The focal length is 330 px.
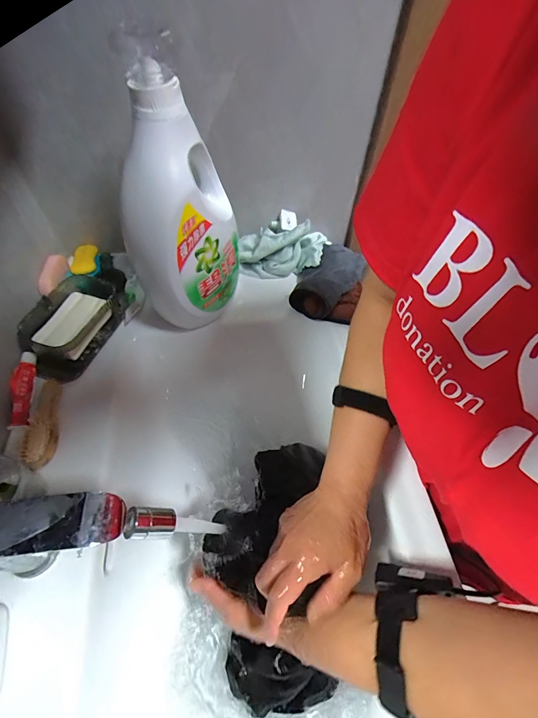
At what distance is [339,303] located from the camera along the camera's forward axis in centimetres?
55.6

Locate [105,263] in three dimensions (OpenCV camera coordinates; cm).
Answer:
(-29.7, -17.3, 59.5)

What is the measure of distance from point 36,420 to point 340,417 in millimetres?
385

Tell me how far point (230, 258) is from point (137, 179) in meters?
0.161

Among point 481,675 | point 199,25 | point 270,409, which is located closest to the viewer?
point 481,675

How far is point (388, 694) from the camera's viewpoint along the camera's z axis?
0.805 ft

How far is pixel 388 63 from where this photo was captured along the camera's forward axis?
0.444 metres

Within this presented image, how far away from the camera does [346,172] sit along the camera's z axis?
56.6 cm

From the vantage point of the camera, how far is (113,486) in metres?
0.453

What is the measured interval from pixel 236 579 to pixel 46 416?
1.029ft

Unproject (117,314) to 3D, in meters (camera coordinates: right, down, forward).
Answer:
(-0.248, -0.073, 0.537)

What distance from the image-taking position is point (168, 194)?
0.425 m

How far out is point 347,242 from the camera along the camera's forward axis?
0.678 m

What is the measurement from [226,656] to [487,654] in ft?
1.029

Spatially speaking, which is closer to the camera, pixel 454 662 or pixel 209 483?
pixel 454 662

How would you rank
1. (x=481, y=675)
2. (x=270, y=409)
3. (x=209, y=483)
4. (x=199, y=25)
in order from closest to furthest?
(x=481, y=675)
(x=199, y=25)
(x=209, y=483)
(x=270, y=409)

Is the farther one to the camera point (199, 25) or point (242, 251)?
point (242, 251)

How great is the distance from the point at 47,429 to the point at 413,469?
1.530 ft

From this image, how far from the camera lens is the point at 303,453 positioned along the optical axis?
441 mm

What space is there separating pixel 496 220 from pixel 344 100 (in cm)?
43.9

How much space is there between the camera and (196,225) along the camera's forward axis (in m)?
0.399

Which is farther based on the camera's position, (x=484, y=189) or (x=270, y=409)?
(x=270, y=409)

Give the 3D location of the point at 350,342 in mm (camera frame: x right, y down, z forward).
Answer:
(94, -18, 377)
